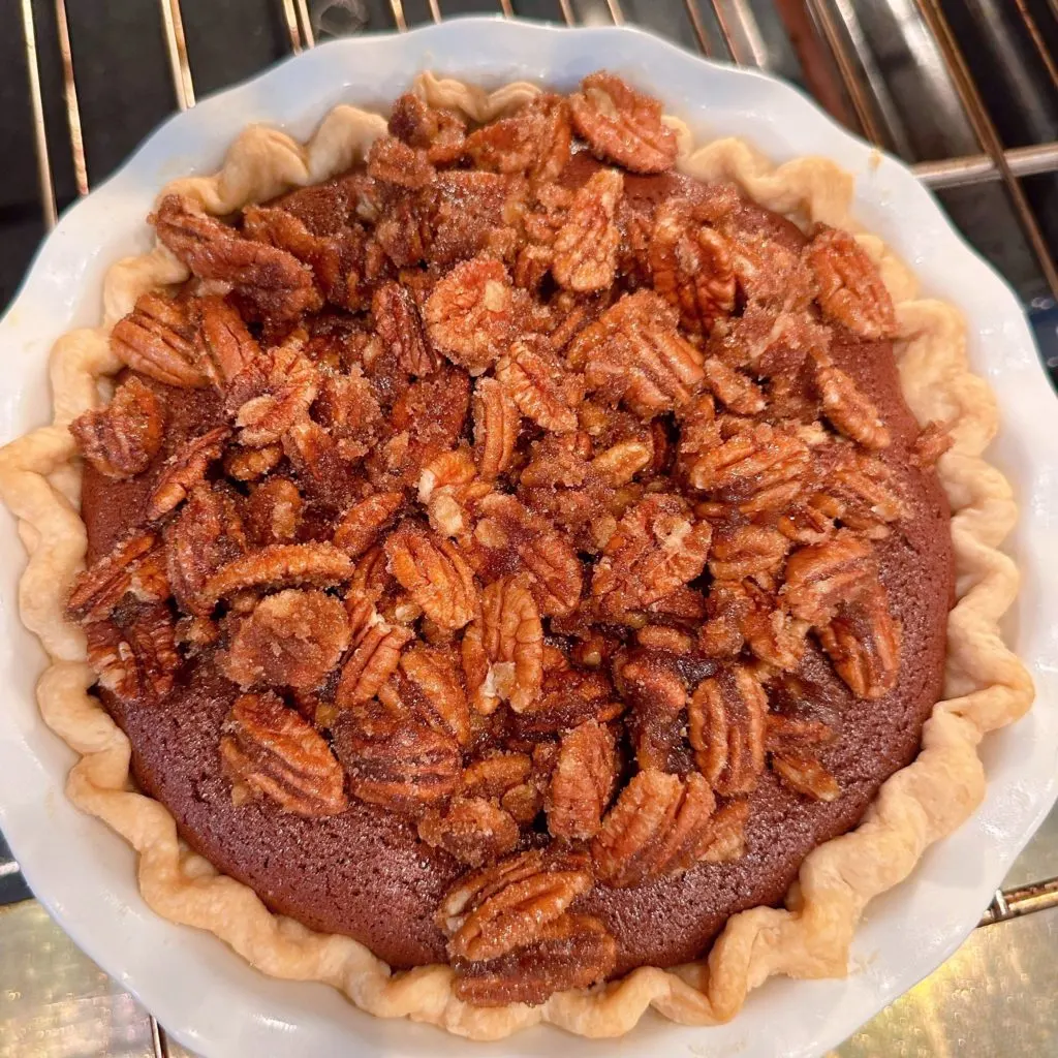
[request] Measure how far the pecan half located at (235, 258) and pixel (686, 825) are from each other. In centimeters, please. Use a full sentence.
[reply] In the real scene, the pecan half located at (235, 258) and pixel (686, 825) are separated by 16.9 centimeters, point to point.
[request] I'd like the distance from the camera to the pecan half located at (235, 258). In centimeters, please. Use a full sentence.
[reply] The pecan half located at (235, 258) sits 30.4 centimeters from the camera.
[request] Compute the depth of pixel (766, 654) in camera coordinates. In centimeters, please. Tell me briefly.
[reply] The image puts pixel (766, 654) at a depth of 28.8 centimeters.
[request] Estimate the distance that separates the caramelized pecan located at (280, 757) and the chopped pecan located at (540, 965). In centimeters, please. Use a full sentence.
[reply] The real-world distance between the caramelized pecan located at (280, 757) and the chopped pecan located at (540, 965) is approximately 7.3 centimeters.
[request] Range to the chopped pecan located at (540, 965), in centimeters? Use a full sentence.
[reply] The distance from the camera to the chopped pecan located at (540, 965) is 27.7 centimeters.
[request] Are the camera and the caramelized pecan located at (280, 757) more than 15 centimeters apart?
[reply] yes
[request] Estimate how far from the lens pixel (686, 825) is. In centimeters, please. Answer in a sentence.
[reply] The distance between the camera and pixel (686, 825) comes out to 28.0 centimeters.
